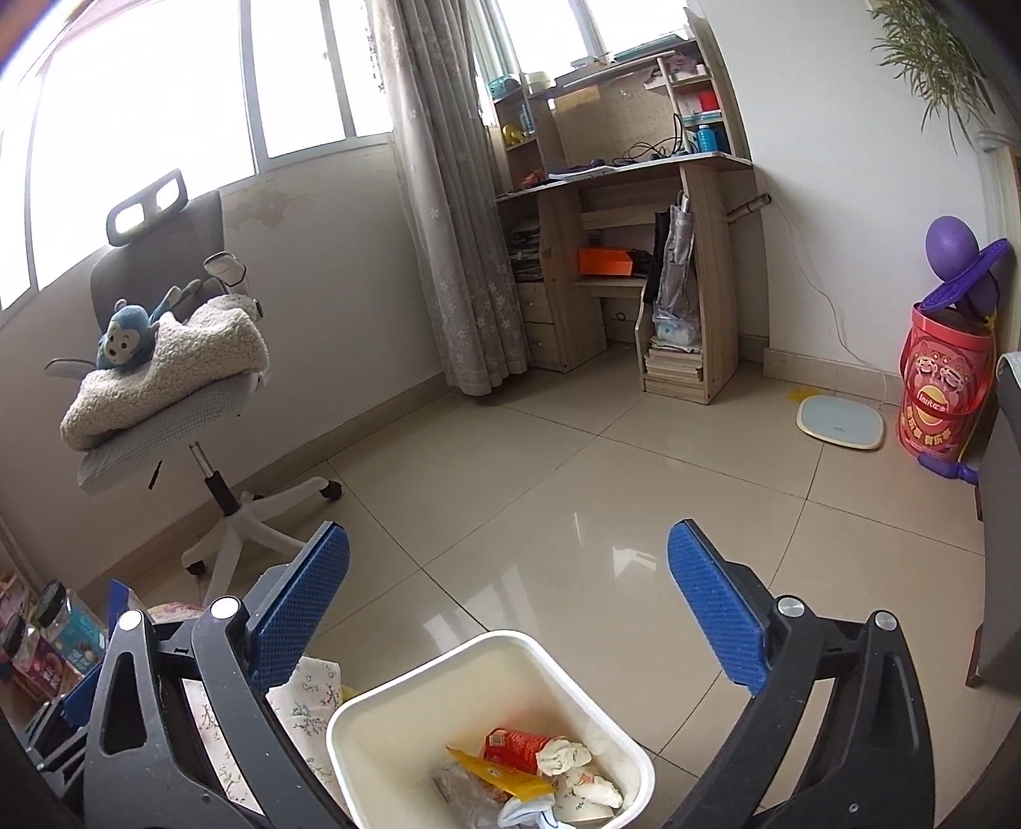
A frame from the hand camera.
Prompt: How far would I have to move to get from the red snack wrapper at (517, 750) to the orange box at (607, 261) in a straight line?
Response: about 143.3 cm

